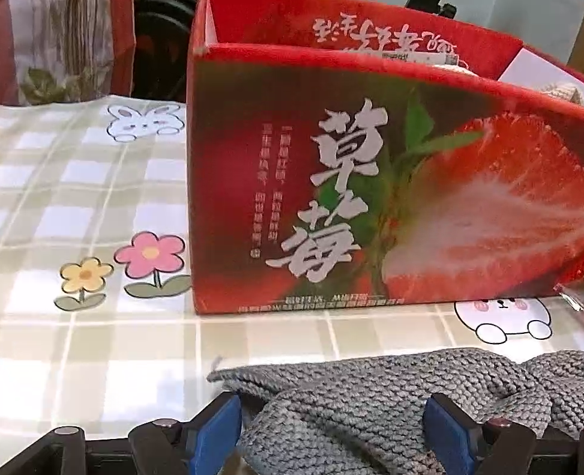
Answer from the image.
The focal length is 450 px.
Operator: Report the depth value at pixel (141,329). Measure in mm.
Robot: around 206 mm
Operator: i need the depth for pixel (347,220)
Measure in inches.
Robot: around 8 in
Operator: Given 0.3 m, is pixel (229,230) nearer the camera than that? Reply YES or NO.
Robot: YES
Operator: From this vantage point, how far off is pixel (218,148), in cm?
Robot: around 16 cm
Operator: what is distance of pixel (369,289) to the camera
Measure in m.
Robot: around 0.22 m
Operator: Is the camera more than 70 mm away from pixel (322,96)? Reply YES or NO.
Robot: YES
